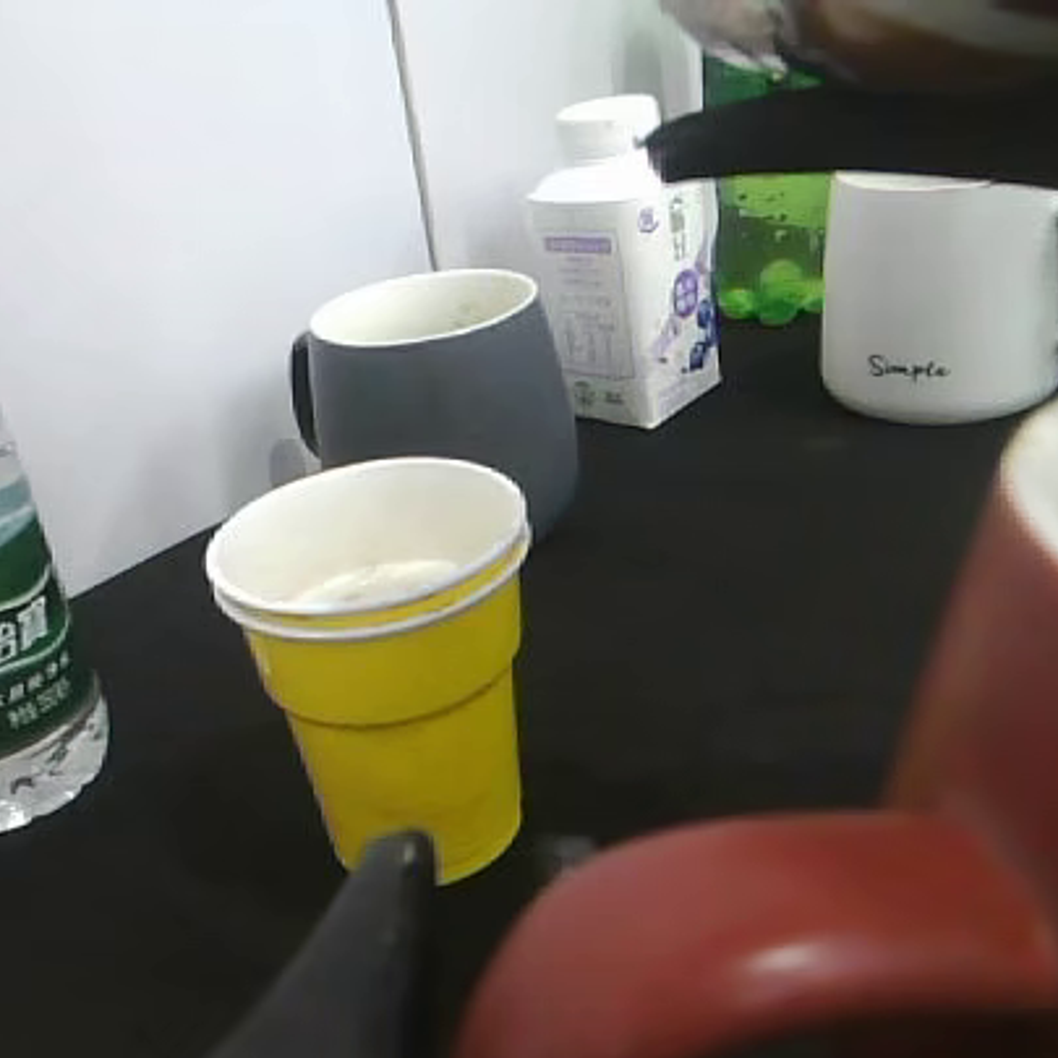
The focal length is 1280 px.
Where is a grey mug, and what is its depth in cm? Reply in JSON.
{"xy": [424, 364], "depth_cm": 41.0}
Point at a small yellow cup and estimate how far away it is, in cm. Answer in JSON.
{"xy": [429, 743], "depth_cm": 28.4}
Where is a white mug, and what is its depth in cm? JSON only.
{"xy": [946, 325], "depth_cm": 46.9}
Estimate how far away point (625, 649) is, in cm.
38.0
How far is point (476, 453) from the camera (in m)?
0.424
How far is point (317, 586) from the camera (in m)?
0.313
